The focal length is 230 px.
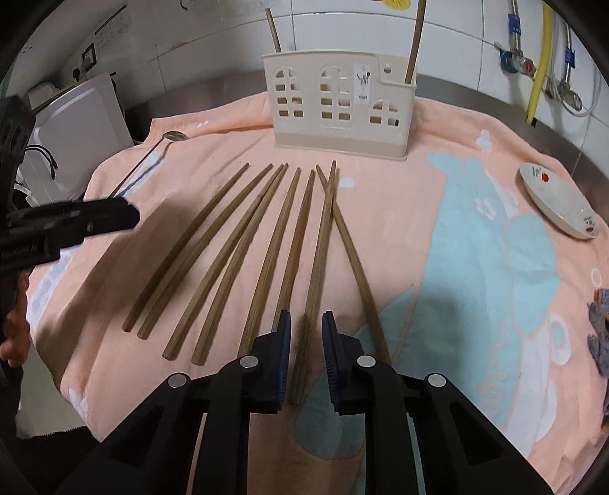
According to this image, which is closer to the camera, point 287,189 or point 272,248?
point 272,248

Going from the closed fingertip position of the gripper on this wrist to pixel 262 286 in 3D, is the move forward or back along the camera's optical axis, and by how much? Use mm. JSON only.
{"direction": "forward", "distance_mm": 35}

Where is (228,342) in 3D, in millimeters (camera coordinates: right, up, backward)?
(-48, -53, -140)

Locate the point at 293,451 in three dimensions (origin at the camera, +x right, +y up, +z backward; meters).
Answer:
(-0.006, -0.104, -0.096)

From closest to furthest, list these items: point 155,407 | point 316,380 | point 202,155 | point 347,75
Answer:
point 155,407, point 316,380, point 347,75, point 202,155

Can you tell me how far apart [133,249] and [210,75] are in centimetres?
39.9

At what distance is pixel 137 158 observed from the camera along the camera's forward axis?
1.095 feet

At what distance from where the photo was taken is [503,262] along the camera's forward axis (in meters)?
0.16

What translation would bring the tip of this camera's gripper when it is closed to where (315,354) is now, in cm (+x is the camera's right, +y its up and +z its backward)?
(0.6, -2.0, -0.3)

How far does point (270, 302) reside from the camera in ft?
0.52

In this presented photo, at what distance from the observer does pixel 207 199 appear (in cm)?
24.1

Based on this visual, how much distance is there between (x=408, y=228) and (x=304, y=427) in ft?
0.58

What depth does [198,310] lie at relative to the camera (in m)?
0.15

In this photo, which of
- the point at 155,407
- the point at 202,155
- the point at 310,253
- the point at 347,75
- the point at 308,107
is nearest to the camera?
the point at 155,407

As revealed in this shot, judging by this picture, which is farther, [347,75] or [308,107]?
[308,107]

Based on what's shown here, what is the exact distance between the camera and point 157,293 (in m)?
0.17

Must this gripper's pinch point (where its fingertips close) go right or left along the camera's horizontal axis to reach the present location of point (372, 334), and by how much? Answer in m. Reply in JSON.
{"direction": "right", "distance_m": 0.042}

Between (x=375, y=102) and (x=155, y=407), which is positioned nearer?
(x=155, y=407)

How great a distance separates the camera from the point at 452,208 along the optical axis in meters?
0.21

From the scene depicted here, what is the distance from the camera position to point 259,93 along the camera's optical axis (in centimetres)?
34.5

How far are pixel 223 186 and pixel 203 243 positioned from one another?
0.309ft

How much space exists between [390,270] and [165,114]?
0.58 metres

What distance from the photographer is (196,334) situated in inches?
5.64

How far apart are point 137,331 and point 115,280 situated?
0.07m

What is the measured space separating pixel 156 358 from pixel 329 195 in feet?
0.68

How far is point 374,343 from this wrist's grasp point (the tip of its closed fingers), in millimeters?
45

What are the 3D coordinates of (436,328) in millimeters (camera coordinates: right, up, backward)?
(89, -46, -133)
